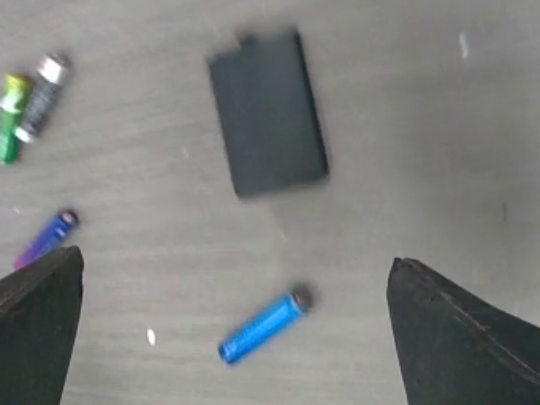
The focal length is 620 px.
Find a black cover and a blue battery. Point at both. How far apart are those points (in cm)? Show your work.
Black cover: at (262, 86), depth ≈ 22.7 cm
Blue battery: at (293, 306), depth ≈ 22.8 cm
Offset across the image ≈ 8.1 cm
Depth offset = 22.8 - 22.7 = 0.1 cm
Total distance = √(offset across the image² + depth offset²) = √(8.1² + 0.1²) = 8.1 cm
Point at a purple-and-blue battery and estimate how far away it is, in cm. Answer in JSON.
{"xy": [60, 227], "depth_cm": 28.0}
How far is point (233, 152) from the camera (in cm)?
23.7
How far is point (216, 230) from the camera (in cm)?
24.9
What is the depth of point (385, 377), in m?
0.220
